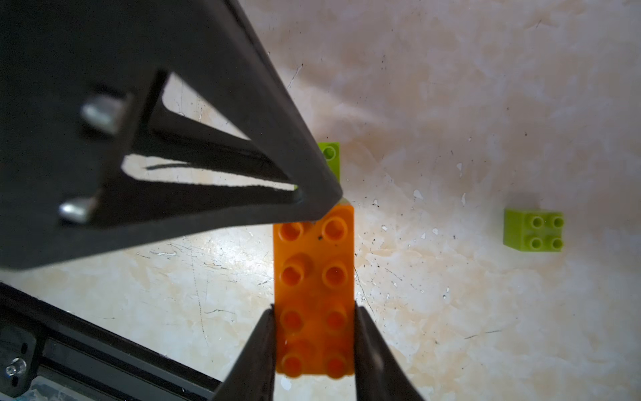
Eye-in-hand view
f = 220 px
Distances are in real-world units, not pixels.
distance from pixel (57, 278) to pixel (476, 208) is roughly 0.41 m
When pixel (262, 368) and pixel (419, 283) are compared by distance to the camera, the closer is pixel (262, 368).
Pixel (57, 278) lies at roughly 0.23 m from the camera.
In camera coordinates, pixel (476, 208) has a depth of 0.20 m.
Pixel (558, 135) lies at roughly 0.20 m from the camera.
The real-world distance between pixel (262, 368) and pixel (438, 53) is approximately 0.25 m.
